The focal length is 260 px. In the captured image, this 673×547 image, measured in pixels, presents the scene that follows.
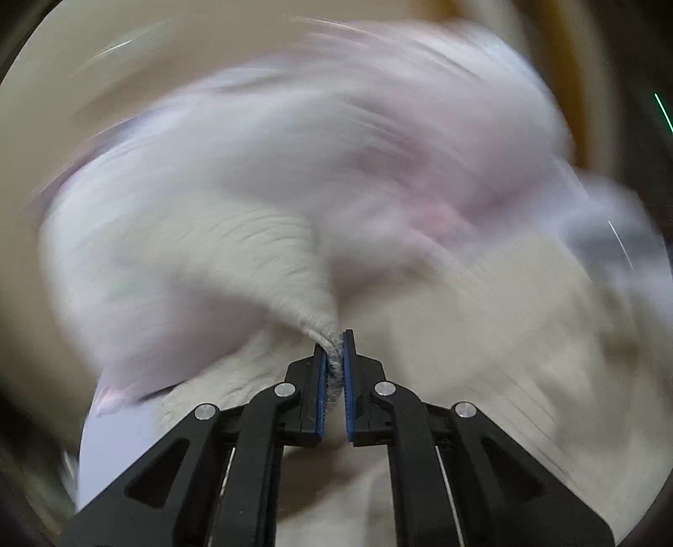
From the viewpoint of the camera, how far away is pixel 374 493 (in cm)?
10.9

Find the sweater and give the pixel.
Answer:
(253, 253)

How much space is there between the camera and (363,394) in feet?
0.261
